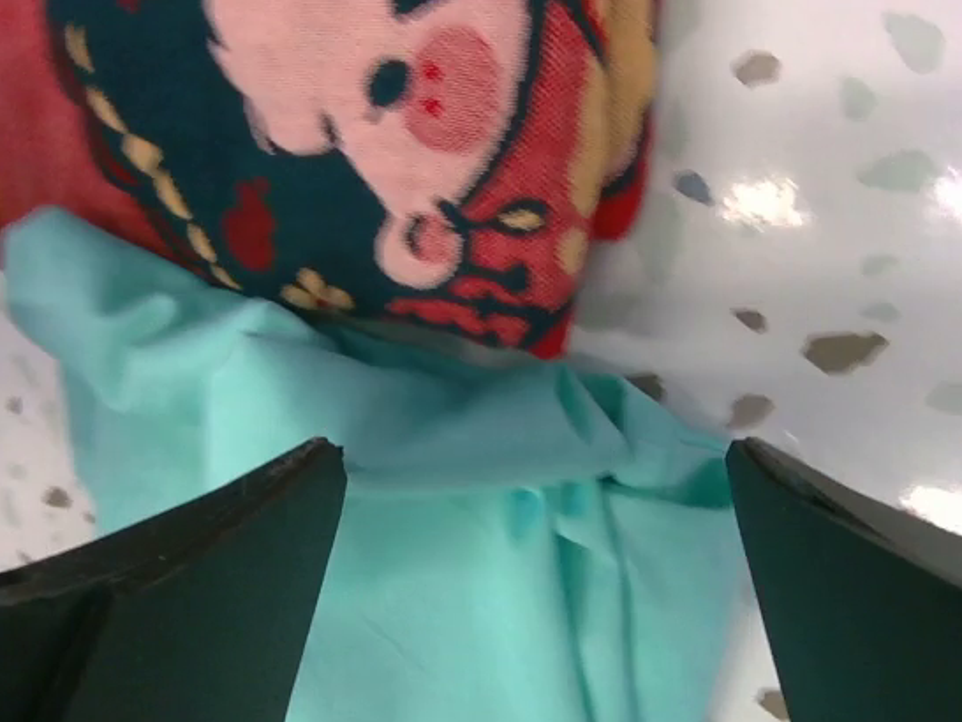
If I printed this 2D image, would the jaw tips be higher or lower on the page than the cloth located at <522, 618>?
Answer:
Higher
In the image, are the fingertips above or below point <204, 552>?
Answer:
Above
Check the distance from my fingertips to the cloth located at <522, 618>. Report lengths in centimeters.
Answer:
Approx. 7.5 centimeters
